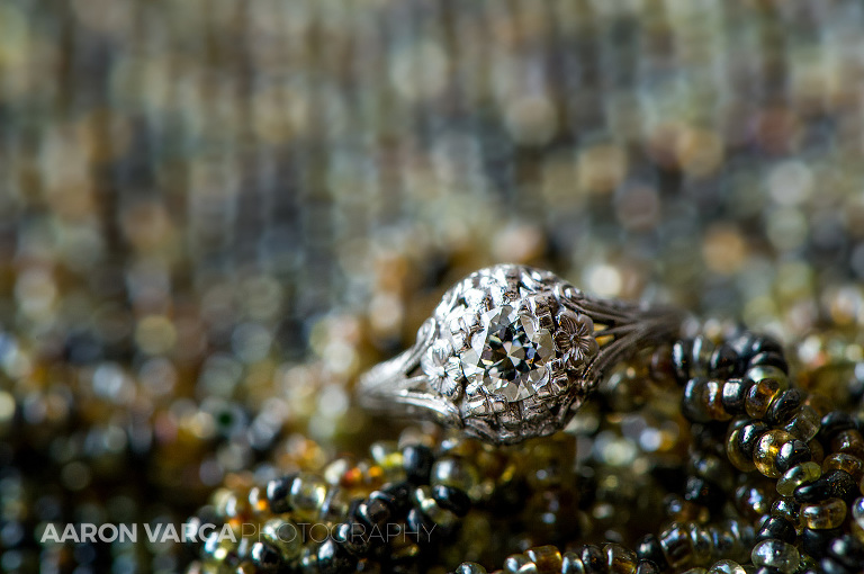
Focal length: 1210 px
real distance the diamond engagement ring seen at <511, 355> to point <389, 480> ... 0.01 meters
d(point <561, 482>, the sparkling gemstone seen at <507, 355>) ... 0.01 meters
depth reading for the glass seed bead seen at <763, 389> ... 0.07 meters
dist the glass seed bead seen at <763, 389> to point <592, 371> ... 0.01 meters
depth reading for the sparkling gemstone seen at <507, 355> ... 0.07 meters
